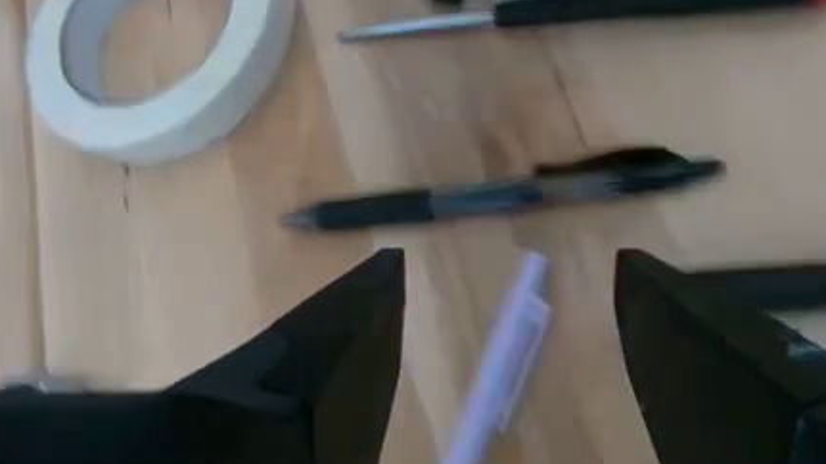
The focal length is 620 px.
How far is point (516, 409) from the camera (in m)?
0.178
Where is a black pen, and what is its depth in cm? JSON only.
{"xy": [487, 190], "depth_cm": 19.7}
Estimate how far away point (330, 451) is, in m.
0.063
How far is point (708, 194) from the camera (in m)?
0.183
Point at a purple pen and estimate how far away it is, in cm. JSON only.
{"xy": [501, 342], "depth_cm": 18.1}
